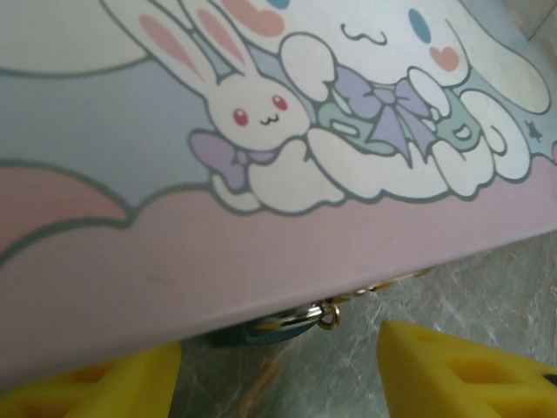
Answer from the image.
Out of the spot at pixel [242, 367] and the spot at pixel [445, 286], which one is the farther away?
the spot at pixel [445, 286]

I'm trying to tell which is farther from the camera, the spot at pixel [200, 345] or the spot at pixel [482, 296].
the spot at pixel [482, 296]

Of the two, the spot at pixel [550, 316] and the spot at pixel [164, 364], which is closest to the camera?
the spot at pixel [164, 364]

What's the z-distance of the spot at pixel [498, 345] from the camera?
~159 millimetres

Please give distance of the spot at pixel [200, 345] from the spot at pixel [445, 286].
~114 millimetres

